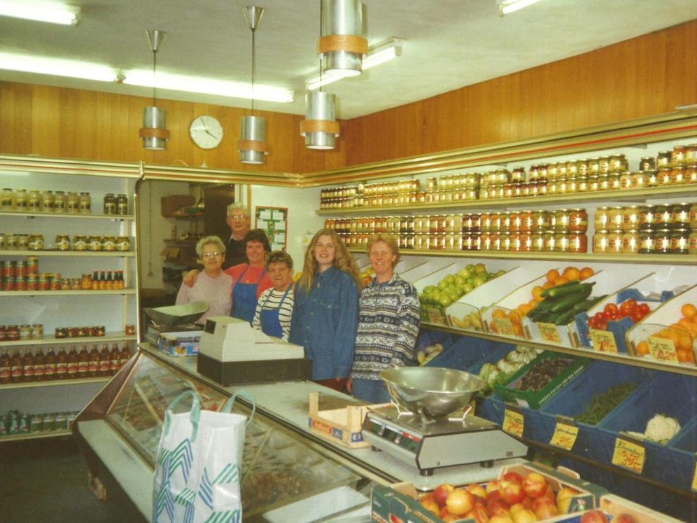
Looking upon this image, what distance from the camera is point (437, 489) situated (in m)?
1.92

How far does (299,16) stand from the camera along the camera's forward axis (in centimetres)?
466

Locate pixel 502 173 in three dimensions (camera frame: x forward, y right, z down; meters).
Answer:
(5.15, 1.19, -0.67)

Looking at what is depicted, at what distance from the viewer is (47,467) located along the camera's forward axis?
18.8 ft

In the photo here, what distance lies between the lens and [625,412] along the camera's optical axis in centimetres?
385

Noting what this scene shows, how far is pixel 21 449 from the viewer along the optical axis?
618cm

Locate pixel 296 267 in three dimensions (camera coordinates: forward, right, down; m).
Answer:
(7.86, -0.61, 0.07)

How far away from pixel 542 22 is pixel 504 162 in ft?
3.27

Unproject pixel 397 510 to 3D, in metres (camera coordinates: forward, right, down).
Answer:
(1.74, 0.13, 0.65)

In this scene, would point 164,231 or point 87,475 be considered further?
point 164,231

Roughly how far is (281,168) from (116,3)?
3.86 meters

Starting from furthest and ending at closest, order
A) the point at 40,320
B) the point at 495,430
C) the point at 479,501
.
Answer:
1. the point at 40,320
2. the point at 495,430
3. the point at 479,501

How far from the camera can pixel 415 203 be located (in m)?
5.99

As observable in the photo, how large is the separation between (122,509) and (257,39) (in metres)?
3.56

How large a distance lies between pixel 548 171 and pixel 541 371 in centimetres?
139

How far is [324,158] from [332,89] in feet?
5.96

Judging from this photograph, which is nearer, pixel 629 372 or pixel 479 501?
pixel 479 501

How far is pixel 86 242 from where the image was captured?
21.4 ft

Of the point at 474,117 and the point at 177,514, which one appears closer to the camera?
the point at 177,514

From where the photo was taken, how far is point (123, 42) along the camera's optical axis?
5406 millimetres

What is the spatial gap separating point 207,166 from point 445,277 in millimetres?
3379

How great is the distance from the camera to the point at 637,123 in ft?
13.0

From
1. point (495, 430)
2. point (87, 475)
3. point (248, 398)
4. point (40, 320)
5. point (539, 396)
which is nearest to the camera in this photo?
point (495, 430)
